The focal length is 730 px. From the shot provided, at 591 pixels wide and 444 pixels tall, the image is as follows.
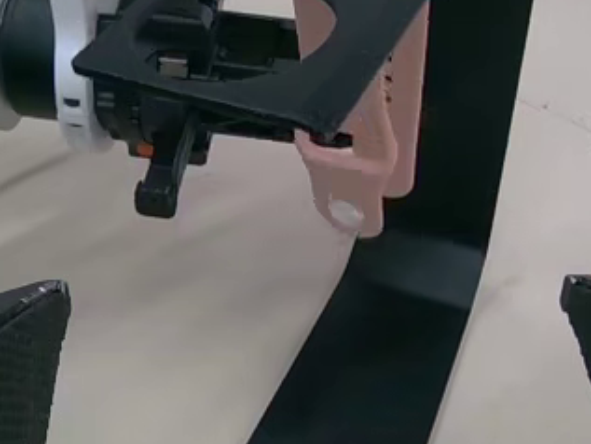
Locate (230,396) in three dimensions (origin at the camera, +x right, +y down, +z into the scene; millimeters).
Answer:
(-23, 62, 260)

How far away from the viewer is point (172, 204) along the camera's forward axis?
0.737 ft

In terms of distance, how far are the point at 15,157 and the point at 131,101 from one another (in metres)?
0.15

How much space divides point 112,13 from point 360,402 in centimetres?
15.2

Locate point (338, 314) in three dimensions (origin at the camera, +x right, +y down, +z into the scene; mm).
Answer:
(16, 35, 282)

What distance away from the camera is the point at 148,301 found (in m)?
0.29

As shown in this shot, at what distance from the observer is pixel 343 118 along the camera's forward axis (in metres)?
0.13

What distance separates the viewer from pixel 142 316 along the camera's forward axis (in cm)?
28.4

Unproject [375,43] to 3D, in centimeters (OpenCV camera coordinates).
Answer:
(1.4, -3.3, 13.6)

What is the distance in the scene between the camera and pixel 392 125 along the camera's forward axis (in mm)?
202

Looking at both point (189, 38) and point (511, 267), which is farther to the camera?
point (511, 267)

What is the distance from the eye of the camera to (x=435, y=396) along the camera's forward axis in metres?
0.26

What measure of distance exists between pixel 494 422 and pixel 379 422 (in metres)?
0.04

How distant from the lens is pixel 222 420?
25.3 cm

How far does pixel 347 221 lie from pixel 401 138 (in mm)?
28

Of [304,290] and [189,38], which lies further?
[304,290]

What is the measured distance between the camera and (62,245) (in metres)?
0.31

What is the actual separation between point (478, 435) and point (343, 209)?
9.5cm

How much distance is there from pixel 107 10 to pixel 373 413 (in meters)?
0.16

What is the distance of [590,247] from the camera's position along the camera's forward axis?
1.022 feet

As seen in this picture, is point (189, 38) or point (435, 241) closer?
point (189, 38)
